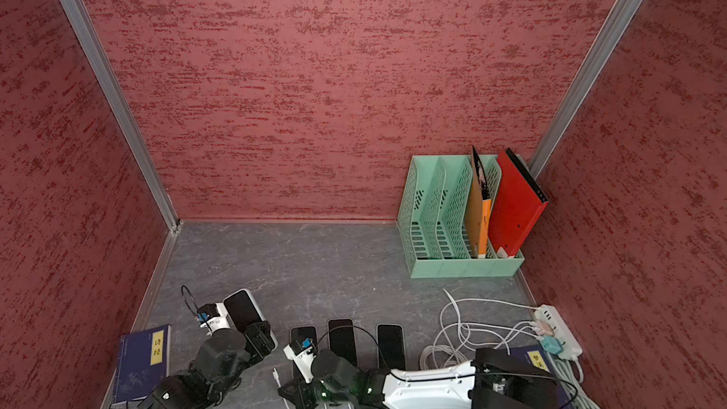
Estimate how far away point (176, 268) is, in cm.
110.9
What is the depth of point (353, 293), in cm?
104.7
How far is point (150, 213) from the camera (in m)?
1.13
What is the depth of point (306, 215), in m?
1.25
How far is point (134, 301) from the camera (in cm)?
103.4
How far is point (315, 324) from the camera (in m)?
0.97
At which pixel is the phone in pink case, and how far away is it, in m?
(341, 338), 0.922 m
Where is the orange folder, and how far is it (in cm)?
(480, 219), 91.6 cm
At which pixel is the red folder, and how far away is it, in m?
(509, 225), 0.950 m
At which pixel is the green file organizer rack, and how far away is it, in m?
(439, 234), 1.186 m
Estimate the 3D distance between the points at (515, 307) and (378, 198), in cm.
54.1
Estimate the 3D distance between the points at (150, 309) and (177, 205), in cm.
38.8
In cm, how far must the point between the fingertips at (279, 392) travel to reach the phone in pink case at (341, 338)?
22.0
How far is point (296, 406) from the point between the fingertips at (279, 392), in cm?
9.3
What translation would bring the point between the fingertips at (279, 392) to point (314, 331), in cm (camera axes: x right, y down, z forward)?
7.5, -10.2, 17.2
